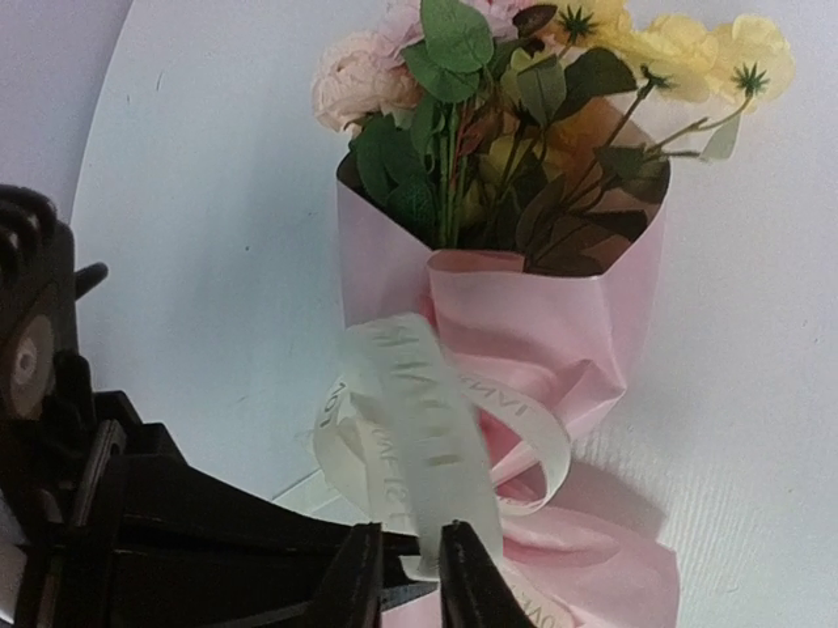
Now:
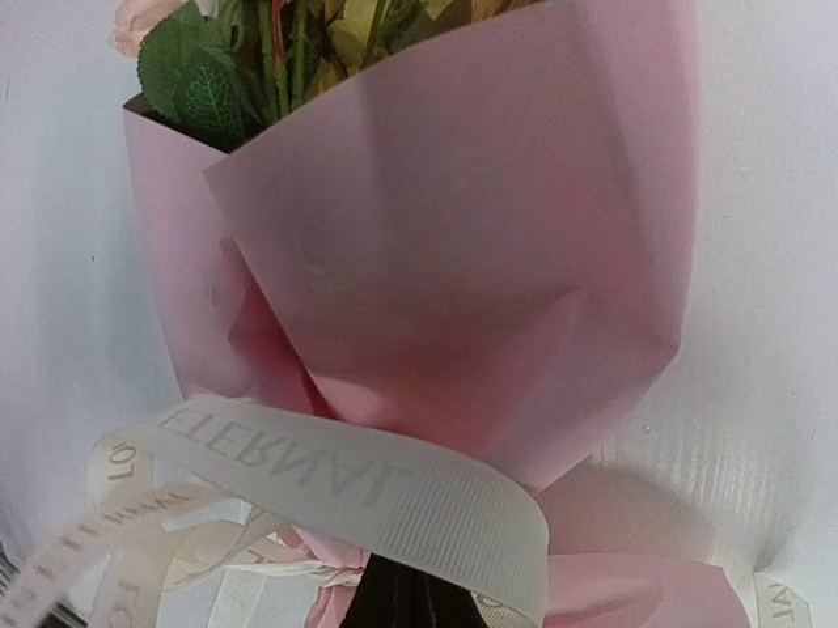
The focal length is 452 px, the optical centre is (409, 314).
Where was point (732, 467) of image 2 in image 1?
[685, 466]
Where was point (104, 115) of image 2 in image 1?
[270, 139]
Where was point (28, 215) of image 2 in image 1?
[177, 198]
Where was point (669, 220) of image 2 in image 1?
[664, 300]
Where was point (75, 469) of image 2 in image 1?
[183, 409]
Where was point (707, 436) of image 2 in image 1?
[670, 441]
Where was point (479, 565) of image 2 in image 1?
[533, 451]
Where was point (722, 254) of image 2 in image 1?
[695, 326]
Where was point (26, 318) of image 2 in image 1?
[161, 281]
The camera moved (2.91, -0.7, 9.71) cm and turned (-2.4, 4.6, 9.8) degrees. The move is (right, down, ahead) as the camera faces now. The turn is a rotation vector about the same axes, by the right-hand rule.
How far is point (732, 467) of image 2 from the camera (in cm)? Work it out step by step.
Same point in image 1: (685, 466)
Lens distortion: too large to triangulate
Estimated depth ≈ 13.5 cm
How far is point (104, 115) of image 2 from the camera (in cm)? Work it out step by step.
Same point in image 1: (270, 139)
Lens distortion: too large to triangulate
Estimated depth ≈ 21.6 cm
